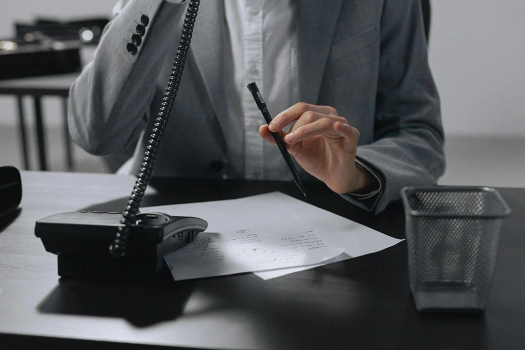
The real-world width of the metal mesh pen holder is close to 8.4 cm.
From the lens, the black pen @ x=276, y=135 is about 96.5 cm away.
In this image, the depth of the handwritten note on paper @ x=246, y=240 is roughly 91.2 cm.
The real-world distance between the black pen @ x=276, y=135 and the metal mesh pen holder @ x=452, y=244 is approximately 27.7 cm.
